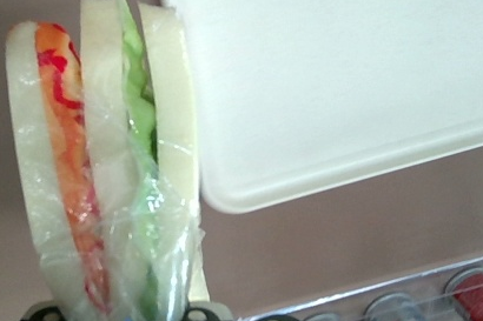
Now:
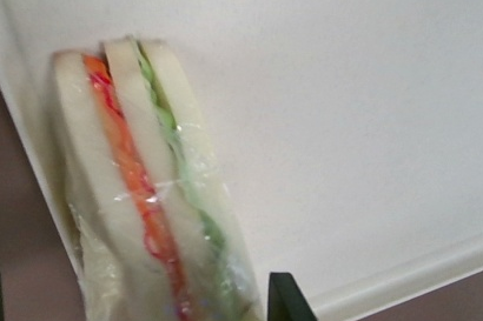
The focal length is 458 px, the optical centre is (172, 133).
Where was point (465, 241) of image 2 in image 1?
[481, 119]
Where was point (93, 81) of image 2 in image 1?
moved
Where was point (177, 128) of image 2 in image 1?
moved
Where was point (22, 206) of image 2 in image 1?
hidden
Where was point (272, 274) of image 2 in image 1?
on the gripper
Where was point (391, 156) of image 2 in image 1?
[426, 36]
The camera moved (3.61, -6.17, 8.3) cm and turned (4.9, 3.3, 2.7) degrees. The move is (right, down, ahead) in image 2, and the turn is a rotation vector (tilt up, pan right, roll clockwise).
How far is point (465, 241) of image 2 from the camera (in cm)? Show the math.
Same point in image 1: (481, 119)
Lens distortion: small
With the camera's turn undone = (481, 119) rotated by (-4.9, -3.3, -2.7) degrees = (444, 145)
Parallax in y = 145 - 241 = -96 px
Pixels from centre = 145 - 133 = 12 px
Depth = (focal length * move down - pixels from centre * move ahead) / parallax = (458 * (-6.17) - 12 * 8.3) / (-96) = (-2825.86 - 99.6) / (-96) = -2925.46 / (-96) = 30.5 cm
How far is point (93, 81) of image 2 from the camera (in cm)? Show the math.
Same point in image 1: it moved, so can't triangulate
Estimated depth ~ 17.2 cm
